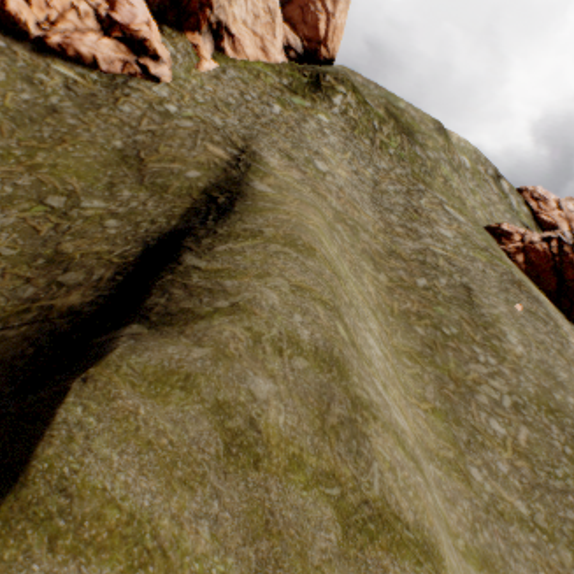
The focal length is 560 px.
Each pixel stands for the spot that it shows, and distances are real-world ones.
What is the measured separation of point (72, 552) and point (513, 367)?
2296cm

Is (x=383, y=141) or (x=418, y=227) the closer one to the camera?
(x=418, y=227)

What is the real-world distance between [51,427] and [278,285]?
29.1 ft

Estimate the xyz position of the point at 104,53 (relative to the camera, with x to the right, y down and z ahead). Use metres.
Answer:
(-11.61, -15.03, 37.17)

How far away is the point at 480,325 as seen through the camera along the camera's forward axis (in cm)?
2923

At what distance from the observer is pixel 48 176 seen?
2646 cm

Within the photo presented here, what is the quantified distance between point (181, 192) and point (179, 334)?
1381cm

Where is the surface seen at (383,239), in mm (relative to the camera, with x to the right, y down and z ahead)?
(6076, -2929, 34422)

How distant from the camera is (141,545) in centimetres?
995

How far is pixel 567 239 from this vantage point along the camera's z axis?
1703 inches

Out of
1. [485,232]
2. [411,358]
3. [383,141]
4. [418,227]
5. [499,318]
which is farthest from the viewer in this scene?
[383,141]

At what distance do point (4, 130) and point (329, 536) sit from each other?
2548 centimetres

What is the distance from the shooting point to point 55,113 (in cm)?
3148

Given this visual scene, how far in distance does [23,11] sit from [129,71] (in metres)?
6.57

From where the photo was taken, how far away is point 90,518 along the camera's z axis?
984cm

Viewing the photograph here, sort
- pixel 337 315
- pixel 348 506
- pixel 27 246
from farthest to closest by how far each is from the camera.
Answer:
pixel 27 246 > pixel 337 315 > pixel 348 506

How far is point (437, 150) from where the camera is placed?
174 feet

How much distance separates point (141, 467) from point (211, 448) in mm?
1602

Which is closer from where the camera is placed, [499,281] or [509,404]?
[509,404]

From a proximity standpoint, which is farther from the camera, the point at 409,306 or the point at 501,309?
the point at 501,309

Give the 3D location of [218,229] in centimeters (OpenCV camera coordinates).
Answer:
(-256, -223, 2193)

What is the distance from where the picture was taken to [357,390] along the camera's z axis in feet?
51.7

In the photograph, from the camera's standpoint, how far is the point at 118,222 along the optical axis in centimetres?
2398
